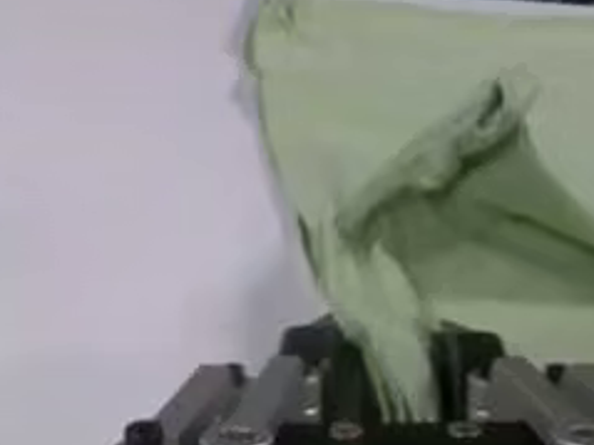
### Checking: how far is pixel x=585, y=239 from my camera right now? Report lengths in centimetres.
28 cm

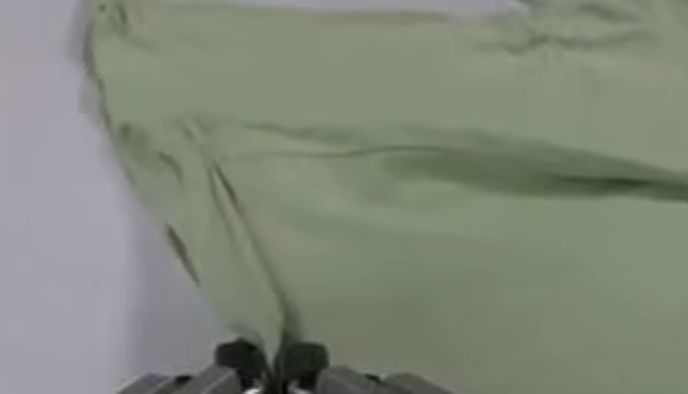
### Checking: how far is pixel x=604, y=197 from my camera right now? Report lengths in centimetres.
37 cm

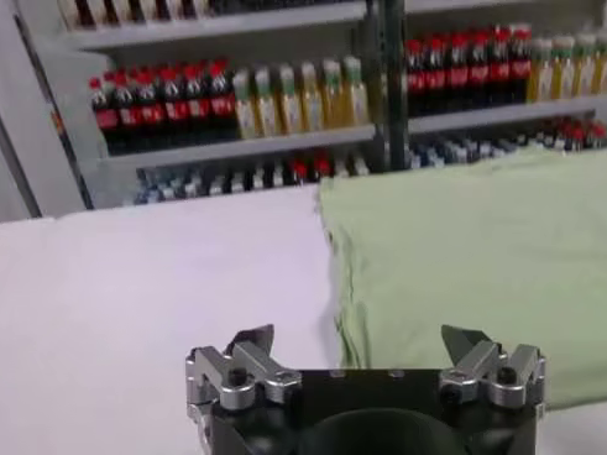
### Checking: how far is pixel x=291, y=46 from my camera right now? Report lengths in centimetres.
152 cm

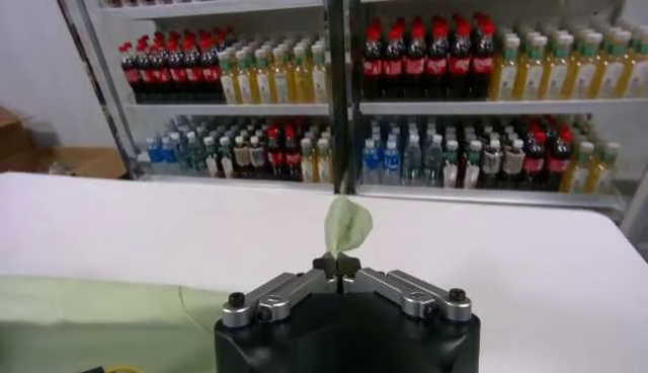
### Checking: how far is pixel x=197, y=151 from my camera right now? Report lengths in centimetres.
147 cm

